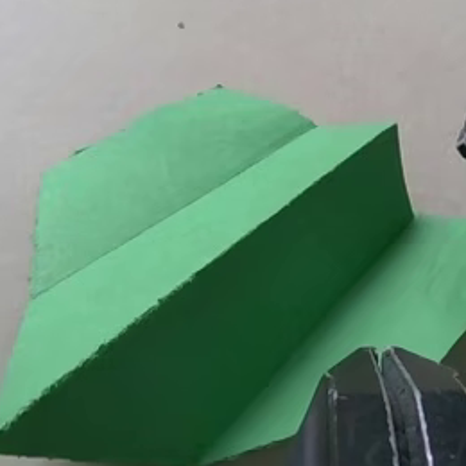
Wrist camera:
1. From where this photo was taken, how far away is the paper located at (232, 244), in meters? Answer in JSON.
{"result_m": 0.153}
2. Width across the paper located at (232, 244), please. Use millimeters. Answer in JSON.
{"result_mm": 101}
